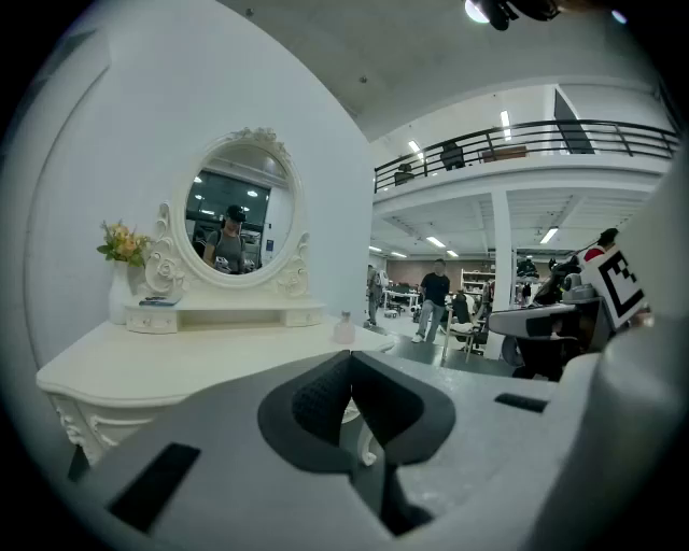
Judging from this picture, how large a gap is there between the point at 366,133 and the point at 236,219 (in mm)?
4666

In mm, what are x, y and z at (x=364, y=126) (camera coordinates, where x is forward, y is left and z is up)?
(3256, -436, 3710)

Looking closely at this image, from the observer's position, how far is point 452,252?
4.95m

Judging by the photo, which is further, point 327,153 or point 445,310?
point 445,310

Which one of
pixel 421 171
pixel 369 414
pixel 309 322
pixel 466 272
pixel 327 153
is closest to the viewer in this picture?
pixel 369 414

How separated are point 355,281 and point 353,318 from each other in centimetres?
24.0

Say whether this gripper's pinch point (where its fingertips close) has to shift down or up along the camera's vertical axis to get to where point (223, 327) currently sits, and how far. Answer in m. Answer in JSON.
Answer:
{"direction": "down", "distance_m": 0.139}

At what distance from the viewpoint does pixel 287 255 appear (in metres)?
0.69

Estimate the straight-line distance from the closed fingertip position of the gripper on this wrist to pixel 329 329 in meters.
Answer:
0.56

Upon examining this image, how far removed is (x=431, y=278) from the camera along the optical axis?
8.933 ft

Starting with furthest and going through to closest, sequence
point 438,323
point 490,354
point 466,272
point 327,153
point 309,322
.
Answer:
point 466,272 > point 438,323 > point 490,354 > point 327,153 > point 309,322

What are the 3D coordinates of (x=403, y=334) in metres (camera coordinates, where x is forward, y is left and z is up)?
(3.063, -1.130, -1.233)

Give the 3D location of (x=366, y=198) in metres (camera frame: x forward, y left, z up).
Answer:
(1.078, -0.137, 0.527)

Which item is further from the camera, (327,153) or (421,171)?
(421,171)

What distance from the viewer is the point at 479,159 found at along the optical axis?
203.6cm

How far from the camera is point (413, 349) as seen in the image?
2.19 meters

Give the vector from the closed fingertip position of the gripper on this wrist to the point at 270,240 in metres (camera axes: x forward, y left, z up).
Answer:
(0.554, 0.341, 0.196)

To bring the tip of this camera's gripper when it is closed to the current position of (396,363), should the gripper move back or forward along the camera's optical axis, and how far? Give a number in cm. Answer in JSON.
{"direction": "back", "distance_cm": 2.5}

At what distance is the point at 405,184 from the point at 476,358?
315.3 centimetres

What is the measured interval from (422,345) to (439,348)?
274mm

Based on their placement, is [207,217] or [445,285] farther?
[445,285]

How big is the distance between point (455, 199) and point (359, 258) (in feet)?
7.95

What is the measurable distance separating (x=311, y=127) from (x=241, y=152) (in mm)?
437

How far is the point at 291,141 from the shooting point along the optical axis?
0.66 m

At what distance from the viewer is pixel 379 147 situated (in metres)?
4.12

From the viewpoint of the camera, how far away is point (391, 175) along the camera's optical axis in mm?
3402

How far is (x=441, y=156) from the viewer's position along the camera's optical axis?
2581 mm
